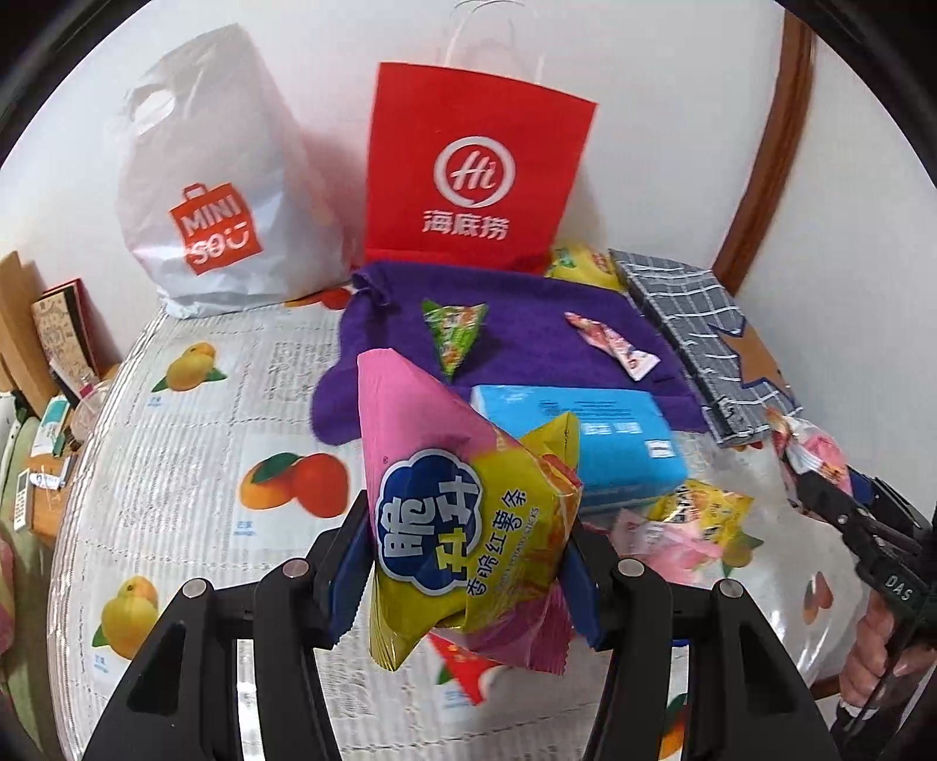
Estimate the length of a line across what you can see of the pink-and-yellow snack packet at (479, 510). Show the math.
Actual span: about 5.4 cm
Endpoints: (370, 512), (578, 509)
Span in the image = sqrt((578 - 370)^2 + (512 - 509)^2) = 208 px
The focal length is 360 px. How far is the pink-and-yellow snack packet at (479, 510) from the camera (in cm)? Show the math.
Distance = focal length * actual span / span in the image = 360 * 5.4 / 208 = 9.3 cm
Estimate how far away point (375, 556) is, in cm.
9.1
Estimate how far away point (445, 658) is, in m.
0.170
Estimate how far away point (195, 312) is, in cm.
32.0
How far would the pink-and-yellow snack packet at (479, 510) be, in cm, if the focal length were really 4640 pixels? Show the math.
Distance = focal length * actual span / span in the image = 4640 * 5.4 / 208 = 120.5 cm
